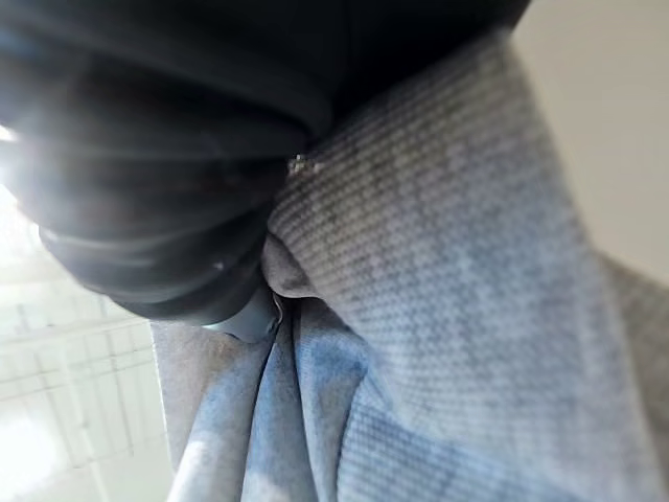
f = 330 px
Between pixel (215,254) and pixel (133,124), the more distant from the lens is pixel (215,254).
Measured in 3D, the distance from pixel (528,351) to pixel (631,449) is 2.4 centimeters.
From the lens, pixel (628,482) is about 6.2 centimeters away.
